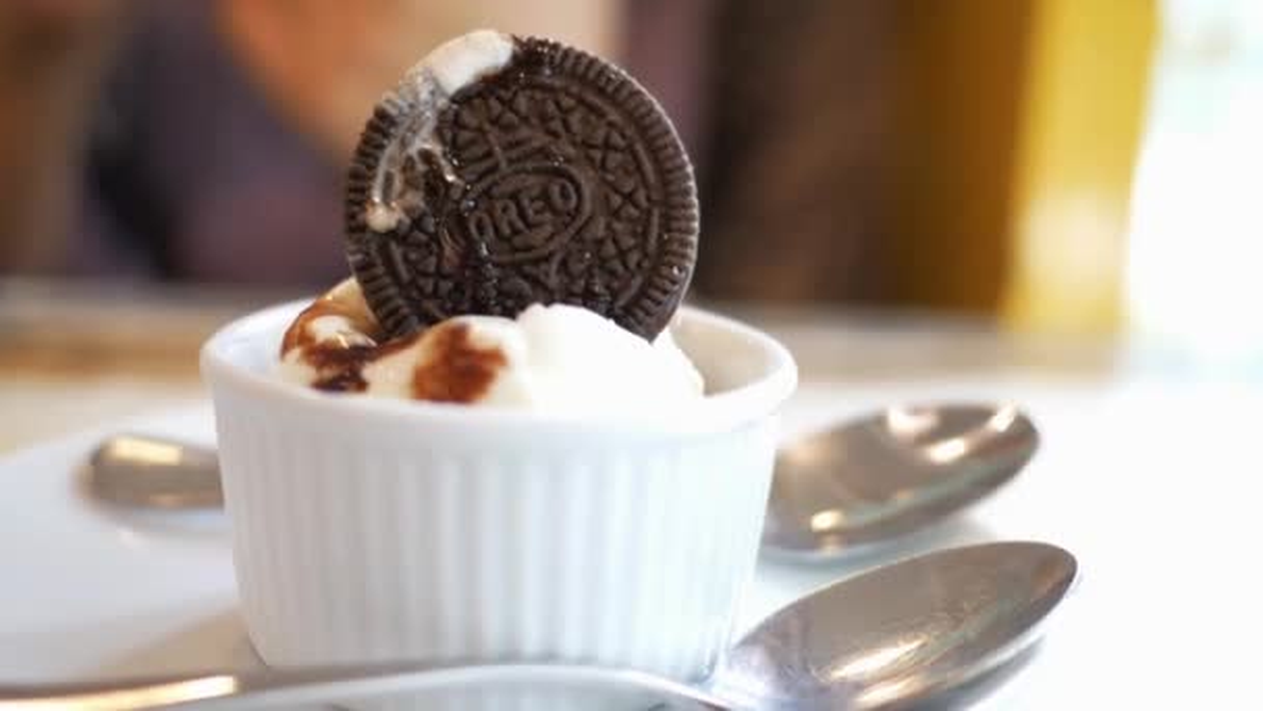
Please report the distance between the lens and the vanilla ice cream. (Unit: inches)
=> around 8.9 inches
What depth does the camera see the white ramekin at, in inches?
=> around 8.7 inches
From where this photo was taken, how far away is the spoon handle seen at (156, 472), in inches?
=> around 11.8 inches
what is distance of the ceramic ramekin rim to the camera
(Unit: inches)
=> around 8.5 inches
